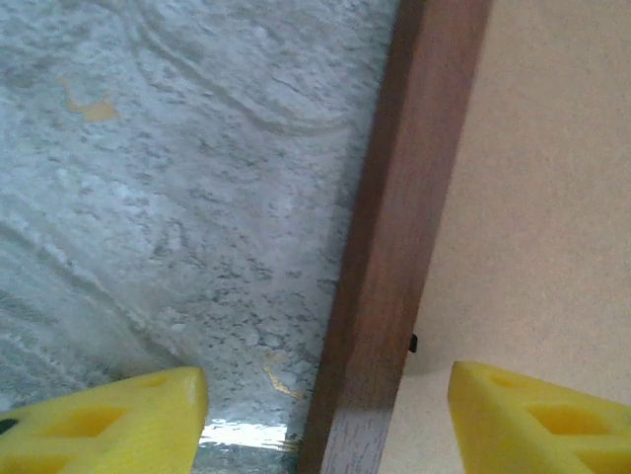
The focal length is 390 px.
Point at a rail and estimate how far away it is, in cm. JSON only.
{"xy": [414, 198], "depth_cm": 8.2}
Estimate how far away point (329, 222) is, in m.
0.095
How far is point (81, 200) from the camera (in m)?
0.080
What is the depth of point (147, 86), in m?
0.080
